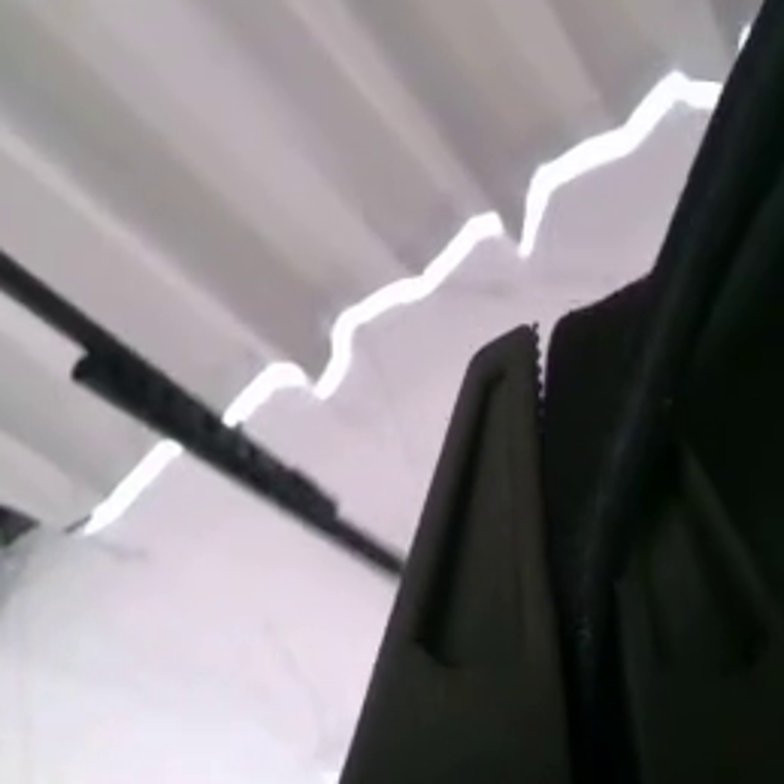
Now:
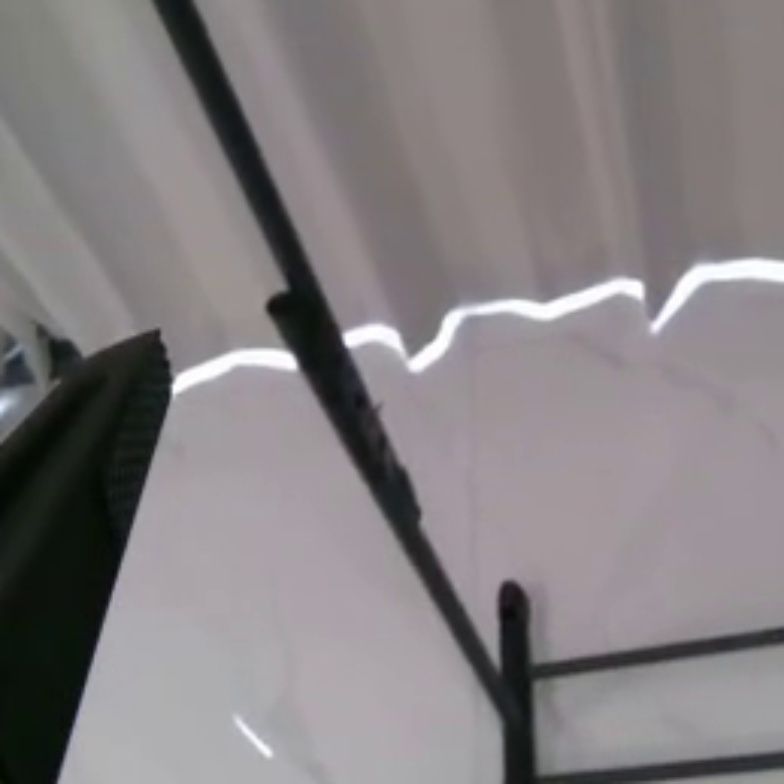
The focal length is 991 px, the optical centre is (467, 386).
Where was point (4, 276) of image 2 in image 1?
out of view
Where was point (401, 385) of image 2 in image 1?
[323, 416]
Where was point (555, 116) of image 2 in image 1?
[335, 97]
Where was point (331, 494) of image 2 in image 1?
[296, 533]
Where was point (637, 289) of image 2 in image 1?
[493, 224]
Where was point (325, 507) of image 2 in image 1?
[295, 546]
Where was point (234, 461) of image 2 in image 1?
[198, 543]
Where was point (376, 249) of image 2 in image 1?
[235, 292]
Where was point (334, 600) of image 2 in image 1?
[337, 626]
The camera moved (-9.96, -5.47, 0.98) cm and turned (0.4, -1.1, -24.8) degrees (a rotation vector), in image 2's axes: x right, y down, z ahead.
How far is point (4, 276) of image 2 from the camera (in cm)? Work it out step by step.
Same point in image 1: out of view, so can't triangulate
Estimated depth ≈ 159.9 cm
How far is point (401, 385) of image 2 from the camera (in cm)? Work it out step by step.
Same point in image 1: (323, 416)
Lens distortion: small
With the camera's turn undone = (323, 416) rotated by (-0.4, 1.1, 24.8) degrees = (341, 364)
Shift in x = 341 - 401 = -60 px
Pixels from centre = 341 - 467 = -126 px
Depth = (focal length · move right - pixels from centre · move ahead) / shift = (991 · (-9.96) - (-126) · 0.98) / (-60) = (-9870.36 - (-123.48)) / (-60) = -9746.88 / (-60) = 162.4 cm
